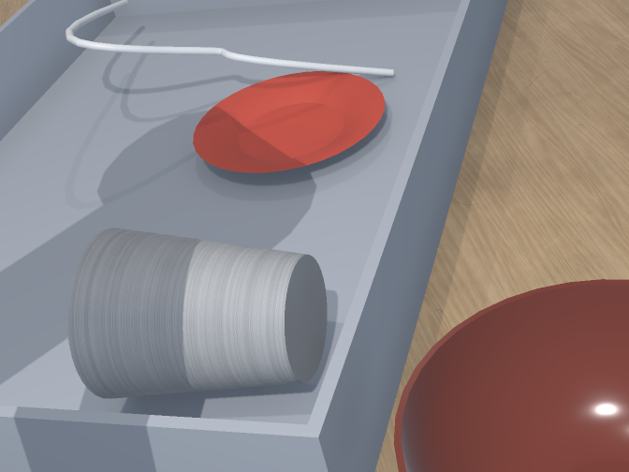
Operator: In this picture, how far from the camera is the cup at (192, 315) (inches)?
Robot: 19.5 inches
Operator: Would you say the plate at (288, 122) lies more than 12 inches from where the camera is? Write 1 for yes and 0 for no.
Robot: 1
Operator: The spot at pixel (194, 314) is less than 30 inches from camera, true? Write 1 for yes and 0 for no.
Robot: 1
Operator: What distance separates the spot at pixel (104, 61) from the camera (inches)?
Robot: 37.2 inches
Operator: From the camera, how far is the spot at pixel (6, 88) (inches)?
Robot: 33.9 inches
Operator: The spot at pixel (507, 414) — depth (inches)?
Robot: 18.6 inches
